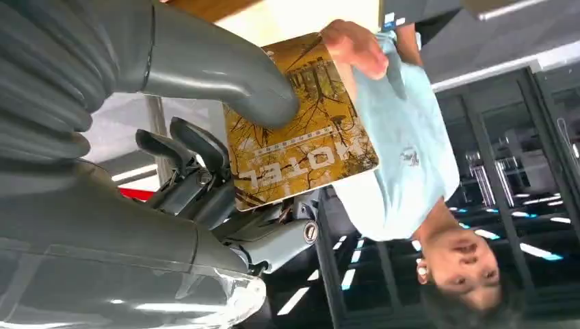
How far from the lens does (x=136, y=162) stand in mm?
2892

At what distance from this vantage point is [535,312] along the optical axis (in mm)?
2573

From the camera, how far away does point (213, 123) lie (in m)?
1.22

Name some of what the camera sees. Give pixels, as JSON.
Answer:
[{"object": "card", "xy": [301, 123]}]

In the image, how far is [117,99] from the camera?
6.353ft
